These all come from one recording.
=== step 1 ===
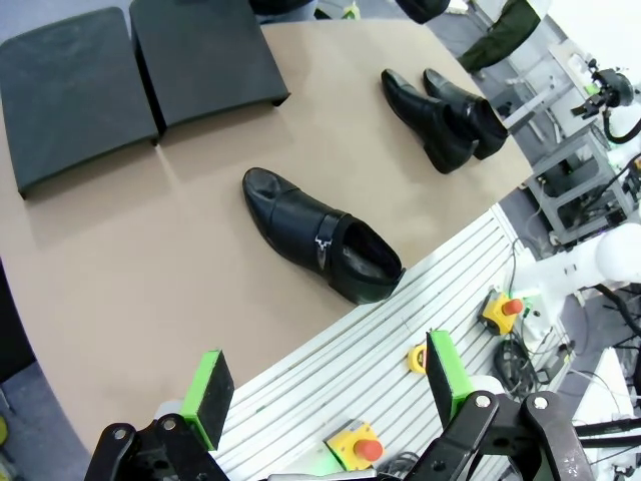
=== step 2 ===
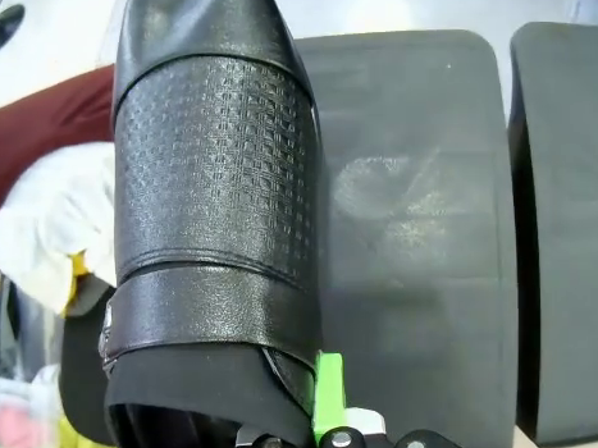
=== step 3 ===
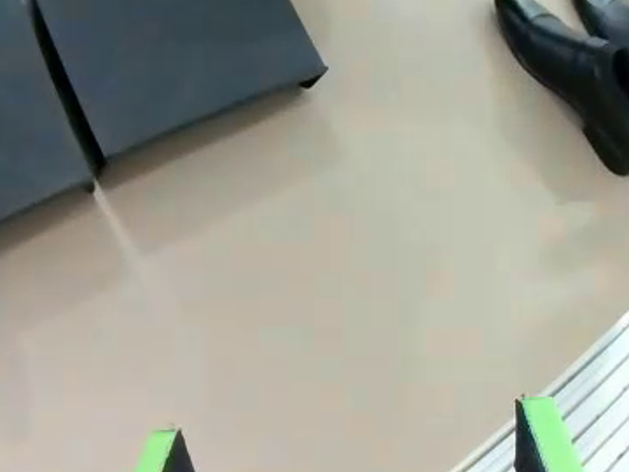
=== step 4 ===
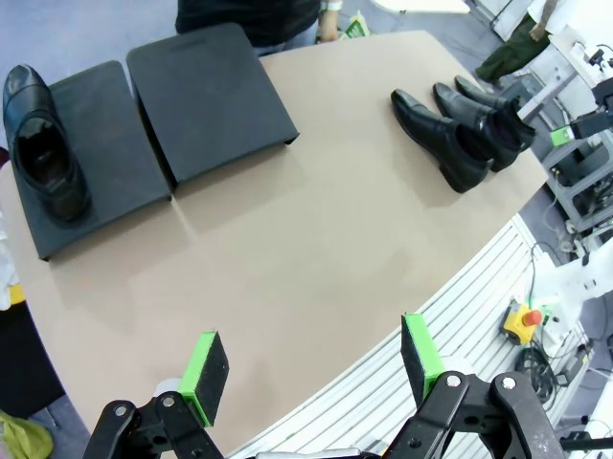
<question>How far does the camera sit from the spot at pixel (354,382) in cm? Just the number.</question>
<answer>62.6</answer>
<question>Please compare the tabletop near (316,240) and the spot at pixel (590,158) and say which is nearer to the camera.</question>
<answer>tabletop near (316,240)</answer>
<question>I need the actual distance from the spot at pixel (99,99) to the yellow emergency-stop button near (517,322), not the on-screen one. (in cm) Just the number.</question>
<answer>95.8</answer>
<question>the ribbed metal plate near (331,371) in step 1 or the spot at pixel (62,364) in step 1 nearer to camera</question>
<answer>spot at pixel (62,364) in step 1</answer>
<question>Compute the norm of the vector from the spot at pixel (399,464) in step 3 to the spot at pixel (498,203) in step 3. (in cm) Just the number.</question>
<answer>27.8</answer>
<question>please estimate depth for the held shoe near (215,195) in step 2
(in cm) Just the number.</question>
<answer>12.7</answer>
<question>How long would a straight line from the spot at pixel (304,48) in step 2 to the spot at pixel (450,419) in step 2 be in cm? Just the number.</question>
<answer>22.5</answer>
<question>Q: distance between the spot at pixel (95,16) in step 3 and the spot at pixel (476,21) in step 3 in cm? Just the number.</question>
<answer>44.6</answer>
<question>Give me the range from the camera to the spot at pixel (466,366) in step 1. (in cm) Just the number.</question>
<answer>77.5</answer>
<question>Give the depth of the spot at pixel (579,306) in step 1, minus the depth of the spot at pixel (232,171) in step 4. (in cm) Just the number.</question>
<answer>174.5</answer>
